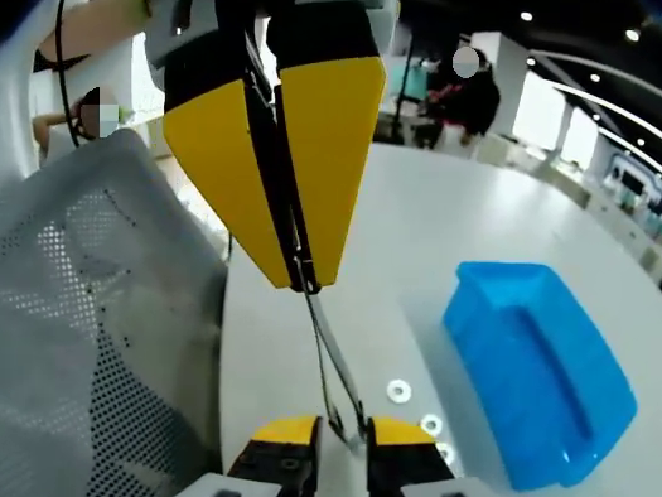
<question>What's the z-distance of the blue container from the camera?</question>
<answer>roughly 16.1 cm</answer>
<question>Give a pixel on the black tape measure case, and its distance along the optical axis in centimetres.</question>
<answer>I can't see the black tape measure case here.</answer>
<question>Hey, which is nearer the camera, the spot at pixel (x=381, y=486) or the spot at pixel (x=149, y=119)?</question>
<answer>the spot at pixel (x=381, y=486)</answer>
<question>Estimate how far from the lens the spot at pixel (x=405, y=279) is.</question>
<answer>roughly 24.2 cm</answer>
